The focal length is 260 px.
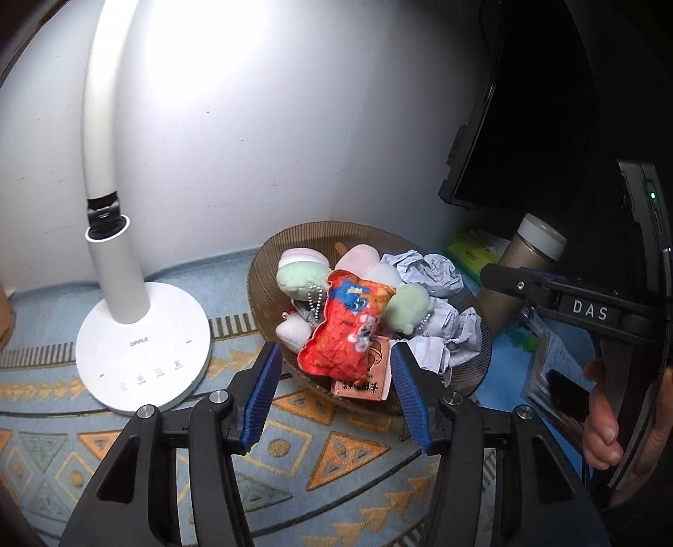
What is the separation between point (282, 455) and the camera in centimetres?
17.6

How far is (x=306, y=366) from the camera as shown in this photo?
0.618 ft

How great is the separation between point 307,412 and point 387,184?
0.32 metres

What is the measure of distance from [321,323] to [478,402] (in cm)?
22.7

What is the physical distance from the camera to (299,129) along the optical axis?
25.2 centimetres

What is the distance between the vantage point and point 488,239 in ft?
1.71

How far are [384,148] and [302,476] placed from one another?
386 mm

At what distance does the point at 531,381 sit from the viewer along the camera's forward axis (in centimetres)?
28.7

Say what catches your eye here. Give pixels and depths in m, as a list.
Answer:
- round brown woven basket (269, 269): 0.265 m
- flat orange packet (369, 384): 0.189 m

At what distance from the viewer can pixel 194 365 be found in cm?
19.8

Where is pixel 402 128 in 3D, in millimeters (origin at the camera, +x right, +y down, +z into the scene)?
(96, -212, 306)

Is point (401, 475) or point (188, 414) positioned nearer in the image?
point (188, 414)

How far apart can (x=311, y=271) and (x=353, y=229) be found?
165 mm

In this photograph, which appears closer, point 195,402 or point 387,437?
point 195,402

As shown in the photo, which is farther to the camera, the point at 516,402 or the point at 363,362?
the point at 516,402

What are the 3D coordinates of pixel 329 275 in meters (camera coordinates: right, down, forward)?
(-0.003, -0.004, 0.211)

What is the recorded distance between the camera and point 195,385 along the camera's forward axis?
0.19 meters

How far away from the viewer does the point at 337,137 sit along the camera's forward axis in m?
0.28
